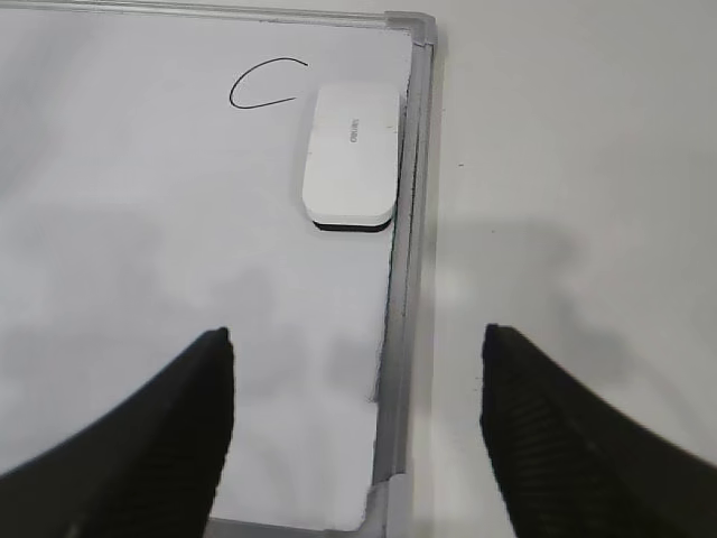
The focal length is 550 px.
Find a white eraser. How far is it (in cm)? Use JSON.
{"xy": [352, 159], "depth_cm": 40.7}
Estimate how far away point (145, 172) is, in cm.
41.2
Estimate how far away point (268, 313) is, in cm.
34.3
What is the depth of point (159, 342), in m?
0.332
